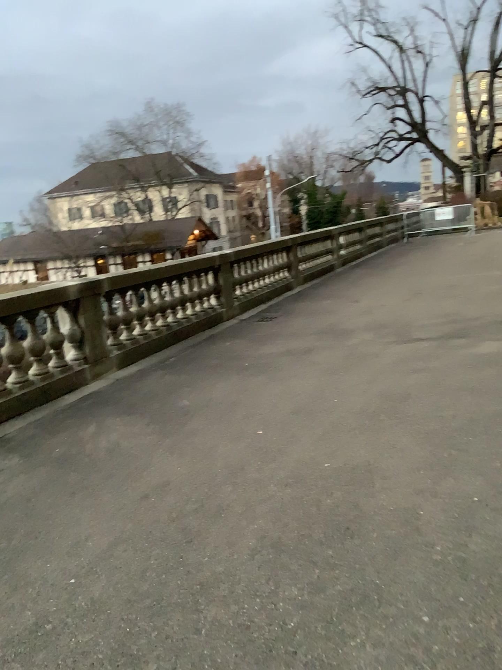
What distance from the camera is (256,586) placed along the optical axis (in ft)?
7.32

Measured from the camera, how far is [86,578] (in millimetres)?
2422

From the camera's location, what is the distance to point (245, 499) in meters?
2.93

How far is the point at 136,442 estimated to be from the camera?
399cm

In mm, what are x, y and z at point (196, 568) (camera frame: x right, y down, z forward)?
(-233, 1042, 2400)

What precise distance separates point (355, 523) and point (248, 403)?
80.3 inches

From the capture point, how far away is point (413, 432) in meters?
3.51

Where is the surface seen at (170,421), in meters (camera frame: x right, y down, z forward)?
(-0.63, 0.74, 4.35)

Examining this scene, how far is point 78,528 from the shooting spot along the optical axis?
9.36 ft

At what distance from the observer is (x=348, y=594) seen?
212 centimetres

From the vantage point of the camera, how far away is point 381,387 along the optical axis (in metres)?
4.51

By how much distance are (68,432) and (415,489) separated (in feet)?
9.37

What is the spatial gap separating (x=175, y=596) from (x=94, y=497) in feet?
3.73

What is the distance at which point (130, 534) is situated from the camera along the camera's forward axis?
8.97ft

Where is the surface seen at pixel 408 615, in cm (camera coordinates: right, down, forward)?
(56, 102, 197)

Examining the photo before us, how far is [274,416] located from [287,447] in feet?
2.05

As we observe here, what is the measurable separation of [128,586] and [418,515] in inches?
52.7

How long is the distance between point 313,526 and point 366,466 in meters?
0.65
